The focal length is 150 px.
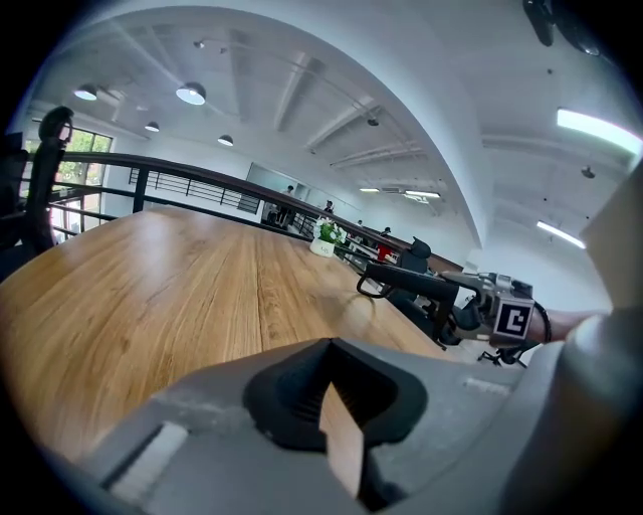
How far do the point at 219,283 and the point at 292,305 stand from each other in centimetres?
16.0

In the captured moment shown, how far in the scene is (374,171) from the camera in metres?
4.507

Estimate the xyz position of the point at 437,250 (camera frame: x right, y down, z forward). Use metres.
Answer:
(3.556, -0.273, 4.103)

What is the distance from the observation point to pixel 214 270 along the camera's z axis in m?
0.302

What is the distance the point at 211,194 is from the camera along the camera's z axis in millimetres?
4461

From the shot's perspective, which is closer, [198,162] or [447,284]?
[447,284]

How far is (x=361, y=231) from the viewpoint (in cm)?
119.7

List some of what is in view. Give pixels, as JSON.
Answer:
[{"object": "telephone", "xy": [414, 282]}]

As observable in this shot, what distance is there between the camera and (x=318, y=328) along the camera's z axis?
0.278m

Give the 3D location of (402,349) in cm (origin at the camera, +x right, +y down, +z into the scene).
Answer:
(18.2, 20.8, 29.9)

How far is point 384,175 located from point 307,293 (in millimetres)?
5403

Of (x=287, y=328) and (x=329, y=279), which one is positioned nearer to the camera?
(x=287, y=328)

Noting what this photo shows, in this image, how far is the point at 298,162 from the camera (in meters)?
4.896

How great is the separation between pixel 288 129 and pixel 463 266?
22.399ft

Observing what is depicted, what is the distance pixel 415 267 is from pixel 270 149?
5.601 meters

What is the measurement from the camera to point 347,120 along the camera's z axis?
2688 millimetres

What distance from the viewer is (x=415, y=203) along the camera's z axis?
15.134 feet

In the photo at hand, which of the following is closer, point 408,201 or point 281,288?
point 281,288
